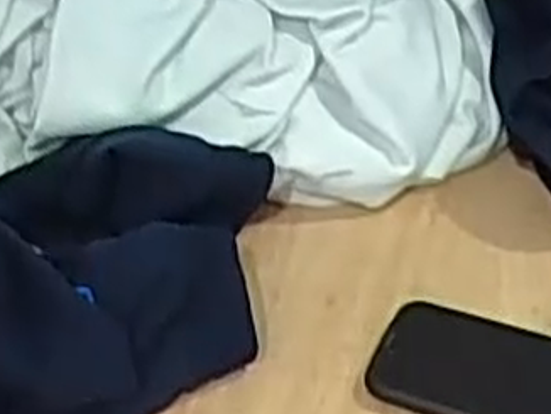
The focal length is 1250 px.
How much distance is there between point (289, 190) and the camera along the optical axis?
0.820 m

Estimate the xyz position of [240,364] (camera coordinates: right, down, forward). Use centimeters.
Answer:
(-2.0, 9.0, 71.4)

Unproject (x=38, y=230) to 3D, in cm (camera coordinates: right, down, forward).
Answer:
(-15.2, 1.5, 79.6)

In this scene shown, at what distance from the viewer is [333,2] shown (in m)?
0.846

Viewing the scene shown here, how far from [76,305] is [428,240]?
242mm

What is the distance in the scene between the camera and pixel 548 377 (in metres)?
0.702

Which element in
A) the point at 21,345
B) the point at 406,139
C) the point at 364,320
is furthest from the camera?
the point at 406,139

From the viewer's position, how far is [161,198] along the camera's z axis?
2.561 feet

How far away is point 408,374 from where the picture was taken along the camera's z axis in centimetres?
70.0

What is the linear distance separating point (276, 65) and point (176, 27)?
70 mm

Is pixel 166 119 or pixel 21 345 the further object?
pixel 166 119

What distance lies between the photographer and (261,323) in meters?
0.757

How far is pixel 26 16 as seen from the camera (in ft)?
2.733

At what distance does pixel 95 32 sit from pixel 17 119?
7.5cm

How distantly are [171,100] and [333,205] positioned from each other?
127 millimetres

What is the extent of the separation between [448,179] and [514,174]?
1.74 inches

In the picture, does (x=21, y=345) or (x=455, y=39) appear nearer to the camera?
(x=21, y=345)

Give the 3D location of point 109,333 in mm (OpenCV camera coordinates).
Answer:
(-88, 67, 659)

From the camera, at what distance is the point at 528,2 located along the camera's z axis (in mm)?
877

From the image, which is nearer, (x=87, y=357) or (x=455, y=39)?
(x=87, y=357)

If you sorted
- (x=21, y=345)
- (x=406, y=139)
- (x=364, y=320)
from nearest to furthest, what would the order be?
(x=21, y=345)
(x=364, y=320)
(x=406, y=139)

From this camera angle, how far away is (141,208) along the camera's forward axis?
2.572ft

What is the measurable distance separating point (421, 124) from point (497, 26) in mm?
93
